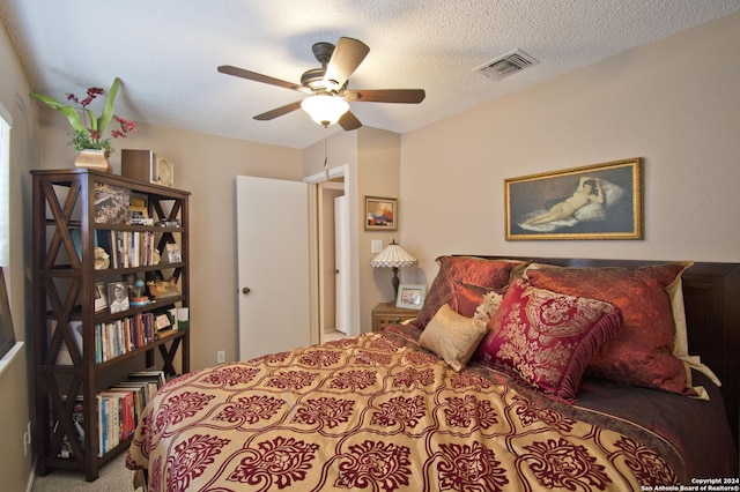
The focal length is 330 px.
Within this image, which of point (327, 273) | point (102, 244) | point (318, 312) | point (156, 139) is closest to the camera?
point (102, 244)

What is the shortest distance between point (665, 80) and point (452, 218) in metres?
1.50

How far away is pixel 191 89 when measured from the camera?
222 centimetres

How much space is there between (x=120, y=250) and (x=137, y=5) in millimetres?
1428

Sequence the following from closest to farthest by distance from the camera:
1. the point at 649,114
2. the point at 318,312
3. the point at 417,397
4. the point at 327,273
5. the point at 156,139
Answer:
the point at 417,397 < the point at 649,114 < the point at 156,139 < the point at 318,312 < the point at 327,273

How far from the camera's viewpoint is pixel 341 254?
4.79 metres

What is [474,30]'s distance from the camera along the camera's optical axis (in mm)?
1635

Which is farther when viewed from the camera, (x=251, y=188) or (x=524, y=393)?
(x=251, y=188)

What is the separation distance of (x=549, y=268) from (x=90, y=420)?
8.92 ft

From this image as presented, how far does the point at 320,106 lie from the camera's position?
1701 mm

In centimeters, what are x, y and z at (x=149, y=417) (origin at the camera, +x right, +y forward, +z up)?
(-86, 128, -67)

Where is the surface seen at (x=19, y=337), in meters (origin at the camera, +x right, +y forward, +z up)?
(-1.84, 1.71, -0.48)

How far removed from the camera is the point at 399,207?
322 cm

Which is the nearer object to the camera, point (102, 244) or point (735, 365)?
point (735, 365)

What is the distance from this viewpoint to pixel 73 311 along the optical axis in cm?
199

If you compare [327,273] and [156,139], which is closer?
[156,139]

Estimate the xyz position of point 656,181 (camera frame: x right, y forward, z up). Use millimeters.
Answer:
(1527, 1742, 342)

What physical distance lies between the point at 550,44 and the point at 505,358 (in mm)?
1667

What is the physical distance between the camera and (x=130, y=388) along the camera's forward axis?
7.30ft

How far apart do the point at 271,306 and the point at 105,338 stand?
1482 mm

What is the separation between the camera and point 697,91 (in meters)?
1.60

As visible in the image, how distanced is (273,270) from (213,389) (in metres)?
2.11

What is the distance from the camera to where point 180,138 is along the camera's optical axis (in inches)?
117
